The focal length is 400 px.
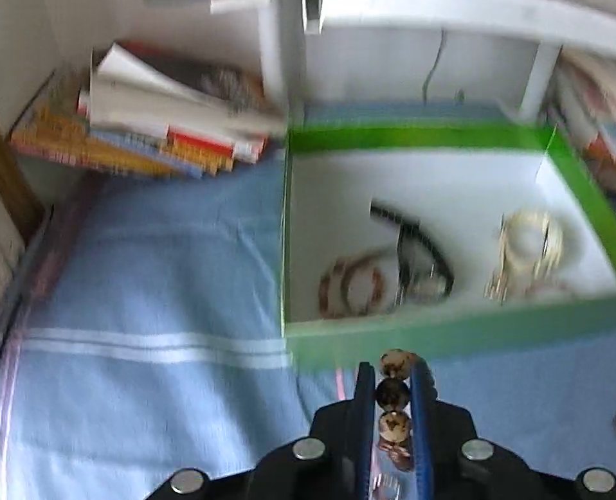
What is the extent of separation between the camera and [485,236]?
346mm

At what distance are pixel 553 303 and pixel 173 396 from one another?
0.283 m

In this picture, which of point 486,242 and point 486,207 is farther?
point 486,207

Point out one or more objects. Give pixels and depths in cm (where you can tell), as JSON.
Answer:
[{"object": "blue cloth", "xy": [165, 412], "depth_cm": 27.3}, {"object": "green box", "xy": [454, 324], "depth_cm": 23.3}, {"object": "black band", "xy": [416, 244]}, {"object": "reddish bead bracelet", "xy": [353, 283]}]

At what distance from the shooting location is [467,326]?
0.780 feet

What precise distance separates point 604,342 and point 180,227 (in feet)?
1.357

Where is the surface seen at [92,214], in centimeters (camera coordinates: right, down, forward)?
(-25.7, -4.4, 41.8)

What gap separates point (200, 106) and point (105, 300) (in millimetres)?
206

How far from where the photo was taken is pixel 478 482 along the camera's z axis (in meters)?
0.064

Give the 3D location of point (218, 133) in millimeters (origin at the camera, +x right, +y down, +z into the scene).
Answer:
(-96, -120, 397)

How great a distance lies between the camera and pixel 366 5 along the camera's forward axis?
0.601ft

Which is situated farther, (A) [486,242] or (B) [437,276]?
(A) [486,242]

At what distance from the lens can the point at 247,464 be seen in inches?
9.51

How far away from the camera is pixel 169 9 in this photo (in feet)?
1.353

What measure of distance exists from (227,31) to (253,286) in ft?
1.085

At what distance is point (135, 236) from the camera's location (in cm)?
38.7

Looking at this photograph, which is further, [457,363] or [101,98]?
[101,98]

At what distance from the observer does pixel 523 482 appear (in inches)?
2.18
